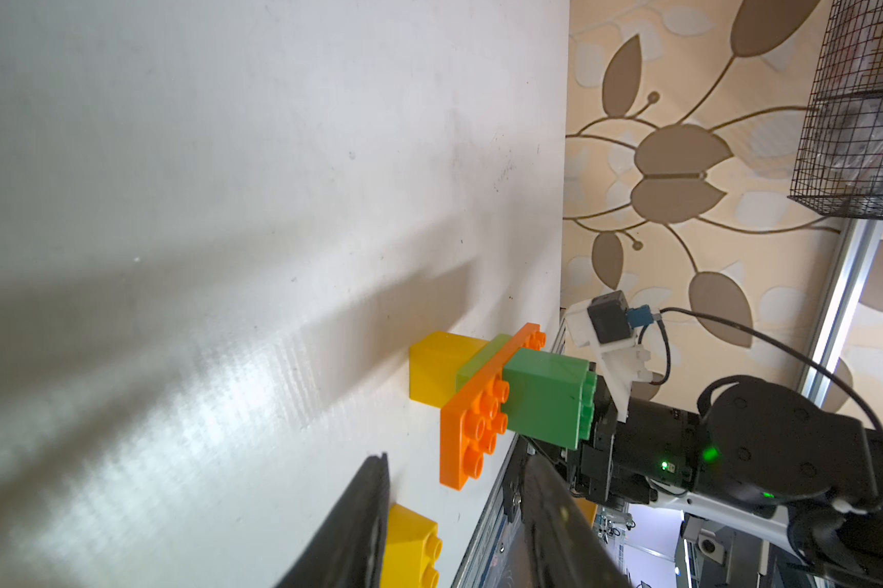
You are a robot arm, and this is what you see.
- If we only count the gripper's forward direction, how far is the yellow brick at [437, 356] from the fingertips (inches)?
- 3.5 in.
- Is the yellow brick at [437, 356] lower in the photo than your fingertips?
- No.
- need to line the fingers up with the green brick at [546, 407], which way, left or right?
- Right.
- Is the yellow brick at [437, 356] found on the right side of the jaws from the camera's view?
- No.
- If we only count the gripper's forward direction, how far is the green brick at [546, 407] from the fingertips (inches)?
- 2.3 in.
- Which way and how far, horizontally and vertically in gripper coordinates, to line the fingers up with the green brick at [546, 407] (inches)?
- 1.6 in right, 1.4 in down.
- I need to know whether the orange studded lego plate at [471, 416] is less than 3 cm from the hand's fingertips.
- No.
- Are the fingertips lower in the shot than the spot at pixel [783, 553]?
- No.
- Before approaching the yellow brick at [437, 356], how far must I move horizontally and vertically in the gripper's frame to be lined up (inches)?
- 0.5 in left, 1.3 in down.
